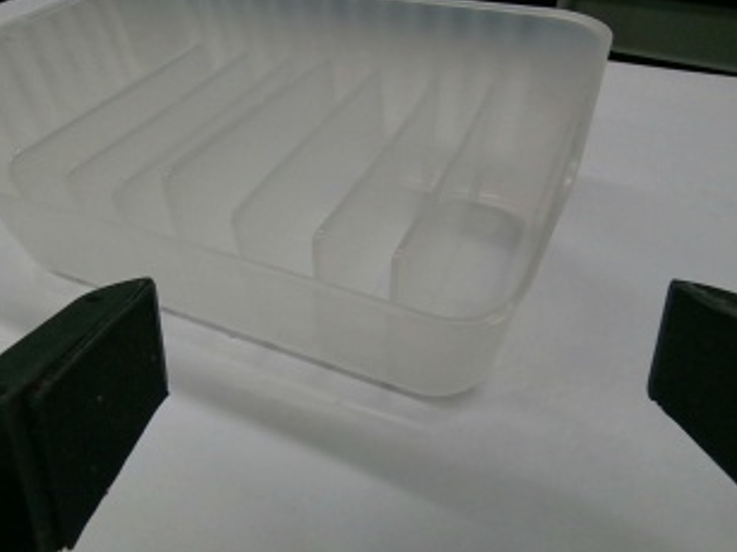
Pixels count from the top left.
point (529, 169) distance from lens - 24.6cm
estimated depth of point (670, 243) - 24.8cm
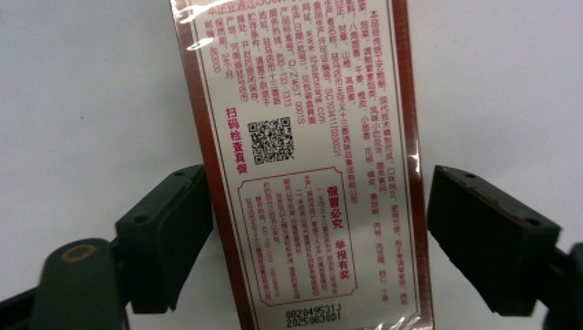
point (290, 30) distance from lens - 7.5cm
estimated depth of point (377, 303) - 9.0cm
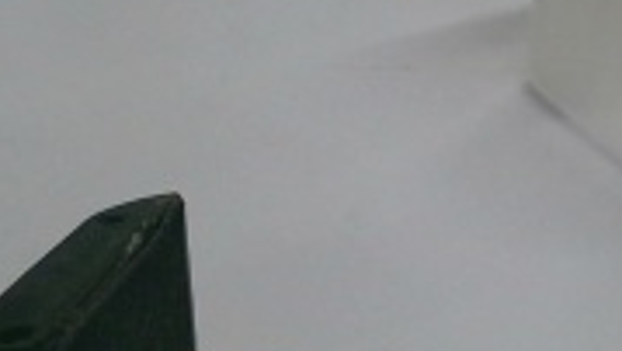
point (317, 234) distance from lens - 25.4cm
estimated depth of point (595, 300) - 23.1cm
